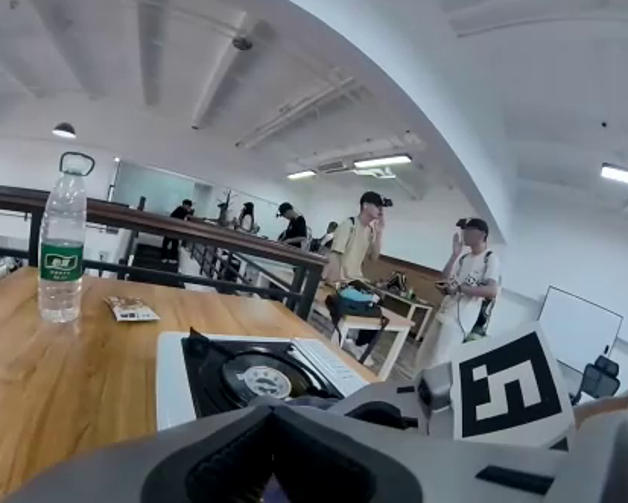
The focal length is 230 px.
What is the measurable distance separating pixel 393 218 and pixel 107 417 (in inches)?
215.90

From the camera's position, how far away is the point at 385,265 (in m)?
5.002

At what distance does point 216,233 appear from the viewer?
2.877 ft

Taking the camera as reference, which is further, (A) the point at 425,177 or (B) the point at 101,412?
(A) the point at 425,177

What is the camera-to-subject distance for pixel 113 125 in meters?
3.841

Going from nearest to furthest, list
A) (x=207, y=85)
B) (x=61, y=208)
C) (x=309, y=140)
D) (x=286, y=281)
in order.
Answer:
(x=61, y=208) < (x=286, y=281) < (x=207, y=85) < (x=309, y=140)

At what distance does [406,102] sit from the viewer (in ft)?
4.614

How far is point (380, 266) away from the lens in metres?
5.071

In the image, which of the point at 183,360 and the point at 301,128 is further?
the point at 301,128

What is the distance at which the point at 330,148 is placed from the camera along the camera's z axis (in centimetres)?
516.8

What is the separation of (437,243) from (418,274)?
663 millimetres

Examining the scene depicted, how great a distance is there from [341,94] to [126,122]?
4.692 metres

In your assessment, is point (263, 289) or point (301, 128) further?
point (301, 128)

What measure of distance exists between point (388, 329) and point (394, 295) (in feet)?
9.269

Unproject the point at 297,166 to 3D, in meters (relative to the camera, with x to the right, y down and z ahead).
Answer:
(-0.395, -2.279, 6.128)

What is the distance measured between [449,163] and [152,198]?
5.969 meters

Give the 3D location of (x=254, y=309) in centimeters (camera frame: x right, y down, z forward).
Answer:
(-21.1, 20.7, 78.9)

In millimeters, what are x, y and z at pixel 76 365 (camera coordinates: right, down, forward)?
(-362, 164, 208)

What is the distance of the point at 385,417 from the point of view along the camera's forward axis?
0.503 ft

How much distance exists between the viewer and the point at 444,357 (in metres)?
1.596

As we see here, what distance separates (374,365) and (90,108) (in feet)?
23.683

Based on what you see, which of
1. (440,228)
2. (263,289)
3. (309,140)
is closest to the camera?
(263,289)

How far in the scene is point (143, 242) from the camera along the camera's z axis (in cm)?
504.4
